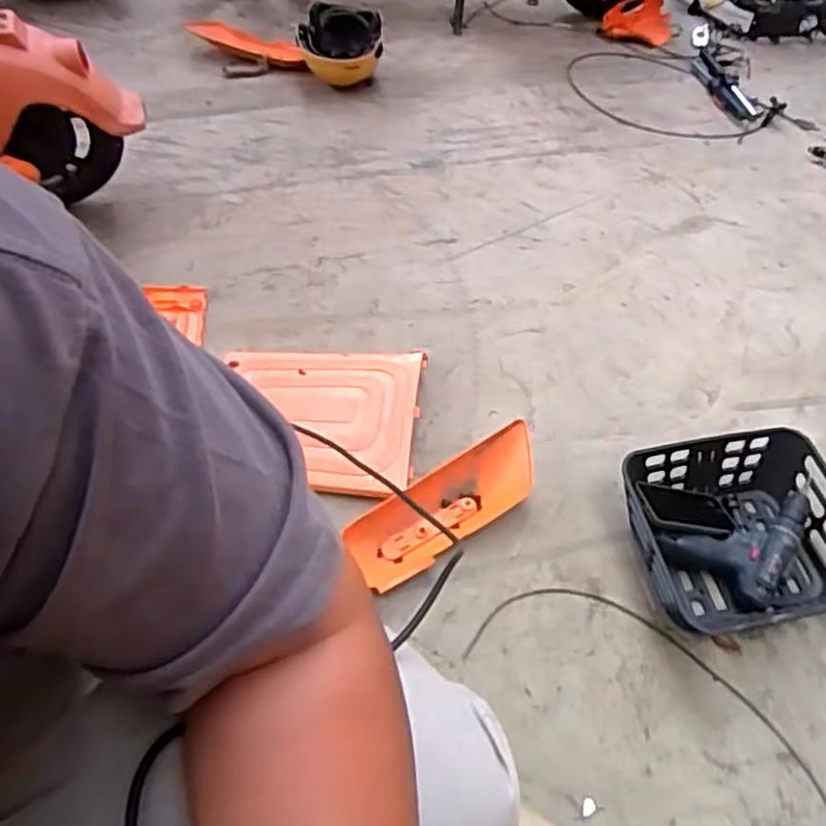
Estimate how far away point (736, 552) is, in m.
0.929
